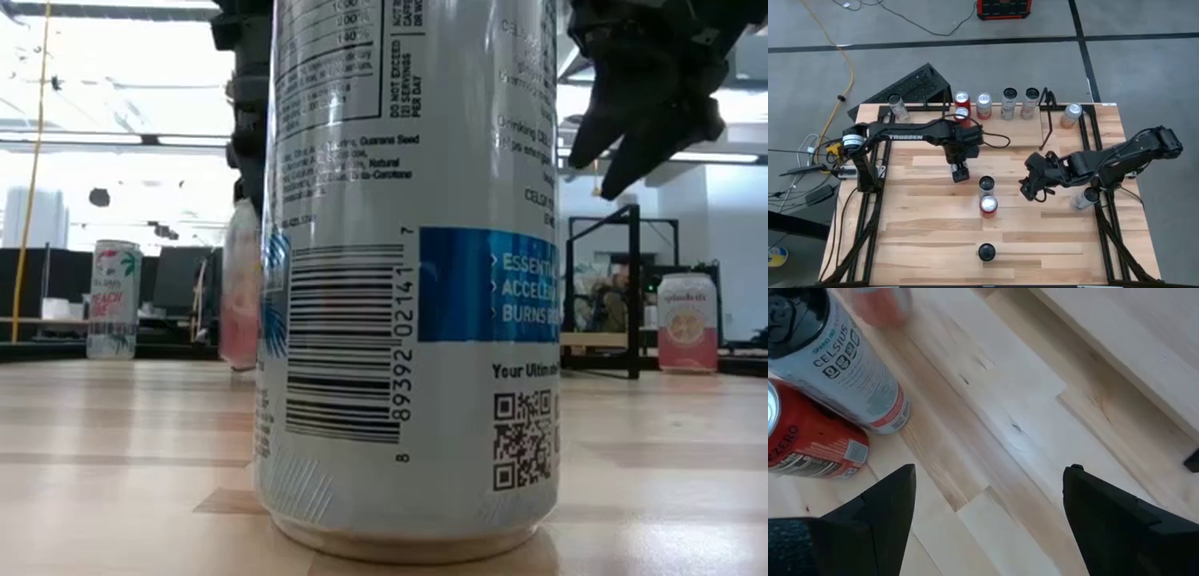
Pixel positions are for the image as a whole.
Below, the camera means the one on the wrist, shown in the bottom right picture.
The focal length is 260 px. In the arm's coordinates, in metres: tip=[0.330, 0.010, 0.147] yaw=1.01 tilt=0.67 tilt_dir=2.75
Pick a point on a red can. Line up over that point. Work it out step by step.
Red can: pixel (784, 444)
Where the gripper would land: (1001, 499)
Error right in the picture: about -0.137 m
Error up in the picture: about 0.028 m
Picture right, in the arm's axes = (cos(yaw), sin(yaw)) = (cos(1.01), sin(1.01)) = (0.532, 0.847)
Picture up, in the arm's axes = (-sin(yaw), cos(yaw)) = (-0.847, 0.532)
Move = error right * picture right + error up * picture up = -0.137 * (0.532, 0.847) + 0.028 * (-0.847, 0.532) = (-0.097, -0.101) m
Goal = tip + move = (0.330, 0.010) + (-0.097, -0.101) = (0.233, -0.091) m
Distance to move = sqrt((-0.097)^2 + (-0.101)^2) = 0.140 m
Already lined up (within 0.02 m)? 0.140 >= 0.02, so no
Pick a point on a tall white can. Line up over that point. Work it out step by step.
Tall white can: pixel (828, 356)
Where the gripper would land: (1001, 499)
Error right in the picture: about -0.093 m
Error up in the picture: about 0.071 m
Picture right, in the arm's axes = (cos(yaw), sin(yaw)) = (cos(1.01), sin(1.01)) = (0.532, 0.847)
Picture up, in the arm's axes = (-sin(yaw), cos(yaw)) = (-0.847, 0.532)
Move = error right * picture right + error up * picture up = -0.093 * (0.532, 0.847) + 0.071 * (-0.847, 0.532) = (-0.110, -0.041) m
Goal = tip + move = (0.330, 0.010) + (-0.110, -0.041) = (0.220, -0.031) m
Distance to move = sqrt((-0.110)^2 + (-0.041)^2) = 0.117 m
Already lined up (within 0.02 m)? 0.117 >= 0.02, so no
